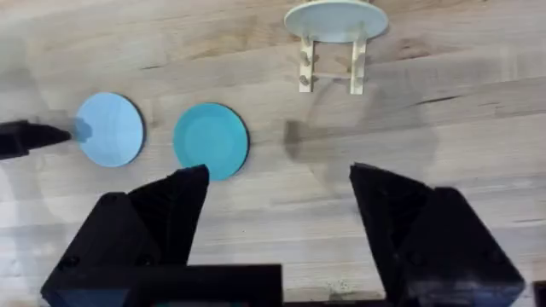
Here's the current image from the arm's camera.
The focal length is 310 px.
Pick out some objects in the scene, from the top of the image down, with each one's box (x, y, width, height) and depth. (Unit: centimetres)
- light blue plate: [76, 93, 68, 74]; 48.9 cm
- light blue plate: [173, 103, 76, 78]; 45.9 cm

